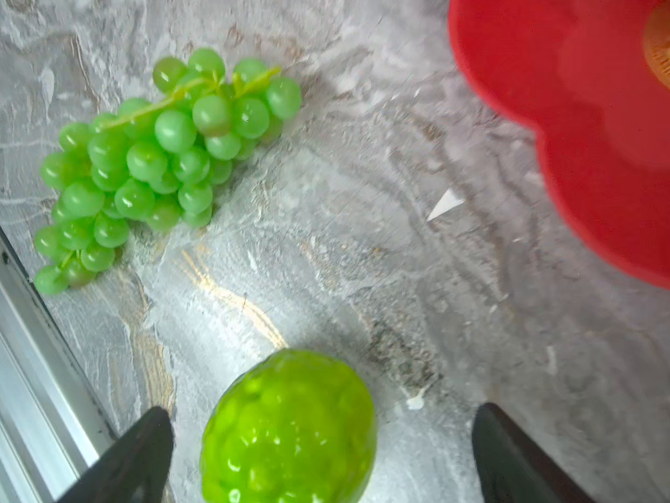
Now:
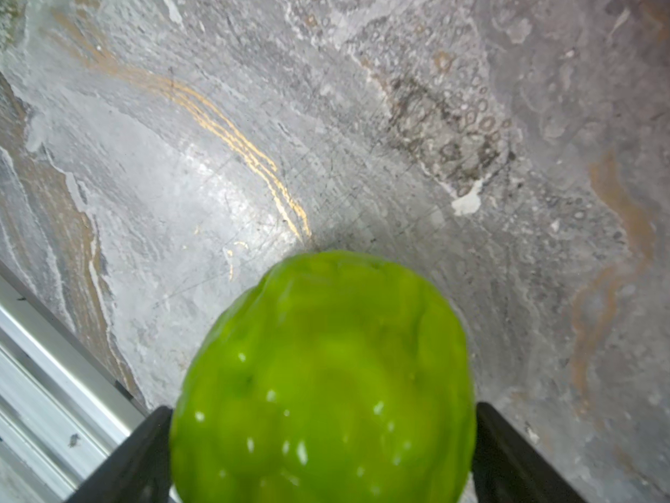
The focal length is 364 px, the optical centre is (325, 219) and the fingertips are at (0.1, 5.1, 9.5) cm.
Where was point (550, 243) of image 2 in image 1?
[466, 436]
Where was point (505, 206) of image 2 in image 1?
[438, 407]
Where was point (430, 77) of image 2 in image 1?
[394, 323]
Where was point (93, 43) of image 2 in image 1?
[202, 271]
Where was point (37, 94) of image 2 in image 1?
[158, 294]
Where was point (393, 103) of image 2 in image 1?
[373, 334]
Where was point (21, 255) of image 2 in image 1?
[115, 398]
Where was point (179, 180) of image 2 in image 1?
[238, 362]
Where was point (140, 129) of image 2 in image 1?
[220, 326]
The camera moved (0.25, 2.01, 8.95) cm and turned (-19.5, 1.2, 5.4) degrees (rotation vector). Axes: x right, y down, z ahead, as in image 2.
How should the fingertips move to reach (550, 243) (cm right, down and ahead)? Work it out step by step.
In image 1: (466, 436)
Lens distortion: small
Corrected for the turn = (466, 436) rotated by (19.5, -1.2, -5.4) degrees = (453, 279)
Parallax in x = 453 − 550 = -97 px
Pixels from centre = 453 − 325 = 128 px
Depth = (focal length × move right − pixels from centre × move ahead) / parallax = (364 × 0.25 − 128 × 8.95) / (-97) = (91 − 1145.6) / (-97) = -1054.6 / (-97) = 10.9 cm
Right of the camera = (x − centre x) × depth / focal length = (550 − 325) × 10.9 / 364 = 6.7 cm
Down from the camera = (y − centre y) × depth / focal length = (243 − 219) × 10.9 / 364 = 0.7 cm
From the fingertips = (right, down, depth) − fingertips = (6.7, 0.7, 10.9) − (0.1, 5.1, 9.5) = (6.6, -4.4, 1.4) cm
Between the fingers? no
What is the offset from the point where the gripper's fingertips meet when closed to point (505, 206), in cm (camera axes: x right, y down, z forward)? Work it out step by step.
In image 1: (438, 407)
Lens distortion: small
Corrected for the turn = (438, 407) rotated by (19.5, -1.2, -5.4) degrees = (429, 259)
Parallax in x = 429 − 505 = -76 px
Pixels from centre = 429 − 325 = 104 px
Depth = (focal length × move right − pixels from centre × move ahead) / parallax = (364 × 0.25 − 104 × 8.95) / (-76) = (91 − 930.8) / (-76) = -839.8 / (-76) = 11.0 cm
Right of the camera = (x − centre x) × depth / focal length = (505 − 325) × 11.0 / 364 = 5.4 cm
Down from the camera = (y − centre y) × depth / focal length = (206 − 219) × 11.0 / 364 = -0.4 cm
From the fingertips = (right, down, depth) − fingertips = (5.4, -0.4, 11.0) − (0.1, 5.1, 9.5) = (5.3, -5.5, 1.5) cm
Between the fingers? no
